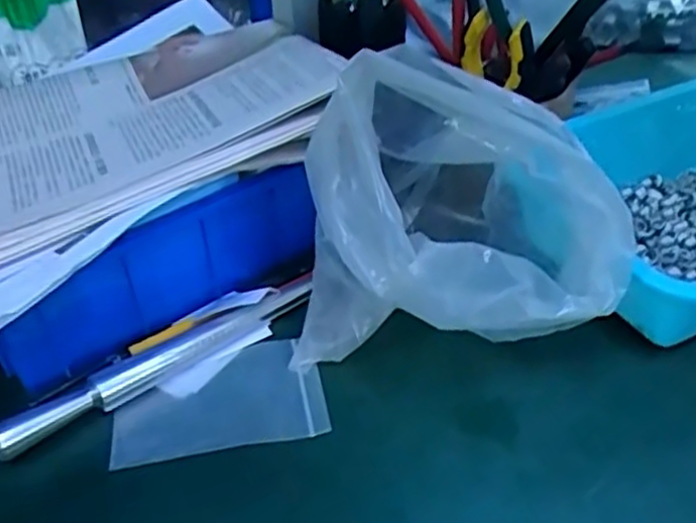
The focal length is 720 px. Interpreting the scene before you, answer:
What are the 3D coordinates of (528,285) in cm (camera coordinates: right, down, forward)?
(9.5, 1.2, 37.9)

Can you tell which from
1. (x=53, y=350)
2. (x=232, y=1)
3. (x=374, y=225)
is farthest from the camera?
(x=232, y=1)

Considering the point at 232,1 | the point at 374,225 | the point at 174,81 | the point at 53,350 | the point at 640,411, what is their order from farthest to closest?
the point at 232,1 → the point at 174,81 → the point at 53,350 → the point at 640,411 → the point at 374,225

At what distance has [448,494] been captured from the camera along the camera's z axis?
378mm

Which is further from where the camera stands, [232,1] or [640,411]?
[232,1]

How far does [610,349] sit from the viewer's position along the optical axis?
17.37 inches

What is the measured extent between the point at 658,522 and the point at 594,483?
0.114 feet

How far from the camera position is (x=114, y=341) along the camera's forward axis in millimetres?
469

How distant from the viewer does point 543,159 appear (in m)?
0.382

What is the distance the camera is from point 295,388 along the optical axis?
1.447ft

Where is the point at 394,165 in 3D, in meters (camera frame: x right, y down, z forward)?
(0.032, -0.065, 0.487)

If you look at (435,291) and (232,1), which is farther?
(232,1)

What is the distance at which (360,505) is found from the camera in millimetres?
379

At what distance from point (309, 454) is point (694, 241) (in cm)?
30.5

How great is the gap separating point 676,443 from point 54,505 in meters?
0.344

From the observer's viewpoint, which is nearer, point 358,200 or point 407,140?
point 358,200

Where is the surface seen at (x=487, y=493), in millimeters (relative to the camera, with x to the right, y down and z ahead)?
(74, 122, 379)

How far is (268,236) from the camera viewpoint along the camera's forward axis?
539 millimetres

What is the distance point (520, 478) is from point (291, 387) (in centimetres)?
14.5

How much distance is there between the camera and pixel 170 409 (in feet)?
1.442

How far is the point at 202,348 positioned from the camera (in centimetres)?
46.4

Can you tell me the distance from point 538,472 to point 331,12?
346mm

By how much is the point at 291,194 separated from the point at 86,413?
0.196m
